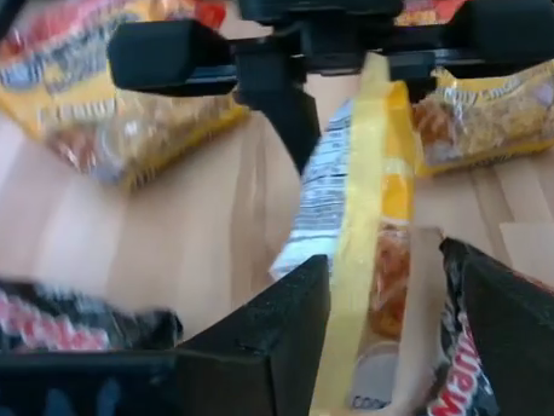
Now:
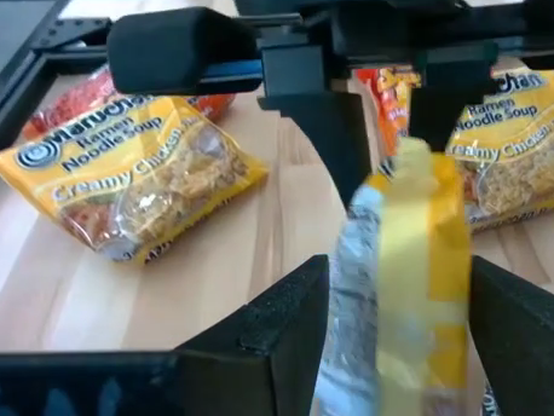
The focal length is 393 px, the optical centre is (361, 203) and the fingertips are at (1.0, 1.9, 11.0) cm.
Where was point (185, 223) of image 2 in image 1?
[170, 152]
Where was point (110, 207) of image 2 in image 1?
[96, 132]
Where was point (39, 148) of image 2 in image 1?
[20, 70]
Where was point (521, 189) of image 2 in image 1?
[495, 132]
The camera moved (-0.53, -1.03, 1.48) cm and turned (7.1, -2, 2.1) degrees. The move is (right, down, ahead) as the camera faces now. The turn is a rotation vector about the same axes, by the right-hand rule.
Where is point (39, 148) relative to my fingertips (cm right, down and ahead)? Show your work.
Match in image 1: (20, 70)
Lens distortion: small, but the shift is too small to rely on once the turn is undone
Estimated depth ~ 24.7 cm
Right of the camera ~ -20.5 cm
Down from the camera ~ -3.5 cm
From the fingertips = (right, down, depth) - fingertips = (-20.5, -3.5, 24.7) - (1.0, 1.9, 11.0) = (-21.5, -5.4, 13.7) cm
Between the fingers? no
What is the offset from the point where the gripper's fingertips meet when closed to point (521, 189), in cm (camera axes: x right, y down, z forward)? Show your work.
Match in image 1: (495, 132)
Lens distortion: small, but the shift is too small to rely on once the turn is undone
Estimated depth ~ 27.3 cm
Right of the camera = (x - centre x) * depth / focal length = (521 - 361) * 27.3 / 393 = 11.1 cm
Down from the camera = (y - centre y) * depth / focal length = (189 - 203) * 27.3 / 393 = -1.0 cm
From the fingertips = (right, down, depth) - fingertips = (11.1, -1.0, 27.3) - (1.0, 1.9, 11.0) = (10.1, -2.9, 16.3) cm
Between the fingers? no
